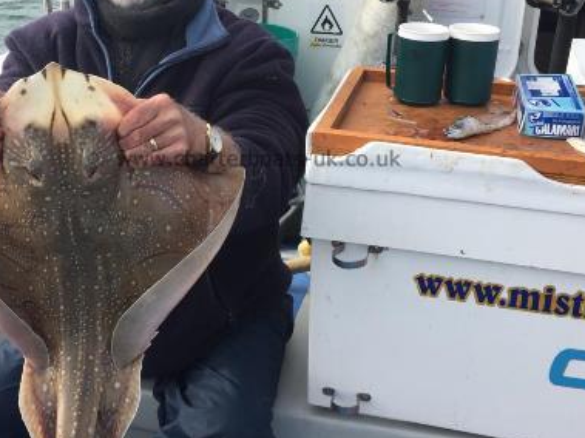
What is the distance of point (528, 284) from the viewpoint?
5.86ft

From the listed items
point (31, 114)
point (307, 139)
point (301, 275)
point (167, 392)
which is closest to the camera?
point (31, 114)

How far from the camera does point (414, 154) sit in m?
1.72

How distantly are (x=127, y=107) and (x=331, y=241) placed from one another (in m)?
0.65

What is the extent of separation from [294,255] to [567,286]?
2023 millimetres

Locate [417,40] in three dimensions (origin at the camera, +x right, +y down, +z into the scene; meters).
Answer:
(0.30, -0.43, 1.85)

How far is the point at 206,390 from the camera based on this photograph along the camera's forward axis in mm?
2117

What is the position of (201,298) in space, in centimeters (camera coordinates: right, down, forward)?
(-26, 22, 218)

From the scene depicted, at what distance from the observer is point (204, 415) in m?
2.05

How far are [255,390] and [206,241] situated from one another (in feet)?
2.43

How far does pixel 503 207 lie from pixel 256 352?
0.87m

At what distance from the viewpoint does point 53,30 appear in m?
2.42

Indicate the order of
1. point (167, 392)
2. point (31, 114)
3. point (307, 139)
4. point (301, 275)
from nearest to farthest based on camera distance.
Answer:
point (31, 114) < point (307, 139) < point (167, 392) < point (301, 275)

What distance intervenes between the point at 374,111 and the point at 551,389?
2.59ft

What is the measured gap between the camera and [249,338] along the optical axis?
7.40ft

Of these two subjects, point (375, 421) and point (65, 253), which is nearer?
point (65, 253)

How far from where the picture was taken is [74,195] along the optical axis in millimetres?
1468

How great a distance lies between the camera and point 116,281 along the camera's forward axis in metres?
1.57

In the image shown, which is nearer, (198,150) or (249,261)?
(198,150)

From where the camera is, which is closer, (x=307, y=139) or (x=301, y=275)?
(x=307, y=139)

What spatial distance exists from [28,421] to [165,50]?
1225mm

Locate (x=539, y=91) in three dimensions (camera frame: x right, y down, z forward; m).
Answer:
(0.60, -0.31, 1.87)

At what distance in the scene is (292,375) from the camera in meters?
2.34
